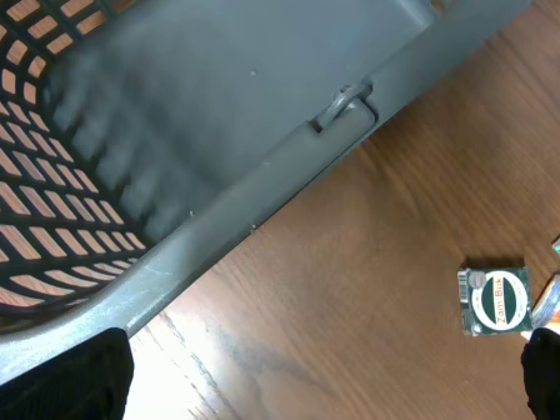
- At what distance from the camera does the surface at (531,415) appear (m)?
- 0.371 meters or so.
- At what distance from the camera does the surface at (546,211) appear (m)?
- 0.401 meters or so.
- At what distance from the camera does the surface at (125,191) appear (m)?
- 0.383 meters or so.
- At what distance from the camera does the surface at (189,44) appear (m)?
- 0.400 meters or so.
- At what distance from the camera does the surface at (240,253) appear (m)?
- 0.401 meters or so.
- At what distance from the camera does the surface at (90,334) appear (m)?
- 0.122 meters or so.
